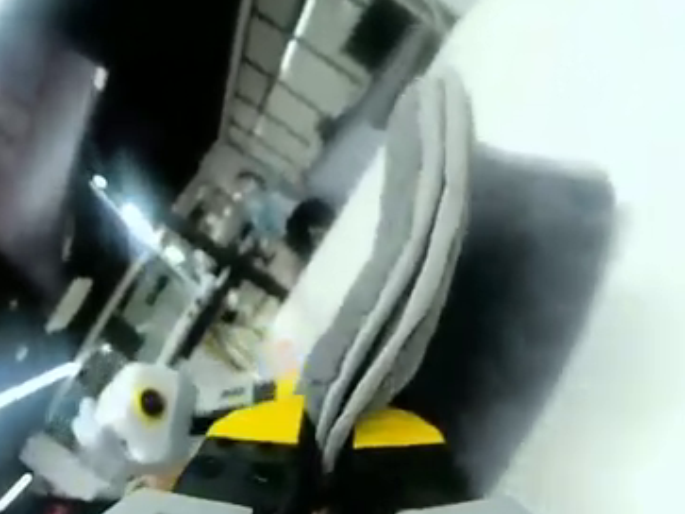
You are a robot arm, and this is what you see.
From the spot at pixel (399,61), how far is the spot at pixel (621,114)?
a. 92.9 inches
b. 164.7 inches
a

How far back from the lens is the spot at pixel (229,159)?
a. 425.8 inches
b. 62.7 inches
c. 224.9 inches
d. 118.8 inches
c

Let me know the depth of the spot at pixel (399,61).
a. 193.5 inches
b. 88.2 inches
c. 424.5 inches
b

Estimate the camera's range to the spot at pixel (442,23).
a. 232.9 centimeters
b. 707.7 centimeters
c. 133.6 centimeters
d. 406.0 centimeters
a

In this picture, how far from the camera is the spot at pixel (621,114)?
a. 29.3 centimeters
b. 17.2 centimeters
b

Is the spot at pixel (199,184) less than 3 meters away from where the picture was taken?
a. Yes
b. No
b

